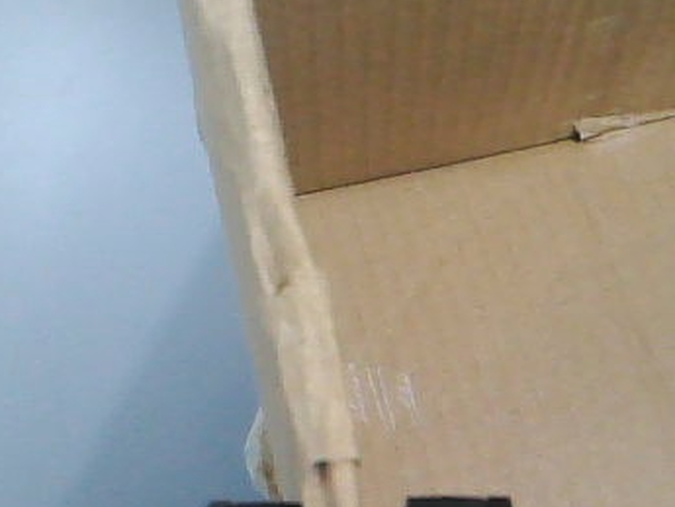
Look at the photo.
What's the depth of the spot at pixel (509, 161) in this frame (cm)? 35.5 centimeters.
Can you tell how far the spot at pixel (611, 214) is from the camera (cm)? 34.4 centimeters.
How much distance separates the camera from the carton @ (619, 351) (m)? 0.318 meters.
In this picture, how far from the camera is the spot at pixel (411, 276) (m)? 0.331 meters.
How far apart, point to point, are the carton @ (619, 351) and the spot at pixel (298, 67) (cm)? 13.9 centimeters.
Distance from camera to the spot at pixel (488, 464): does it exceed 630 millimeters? Nope.
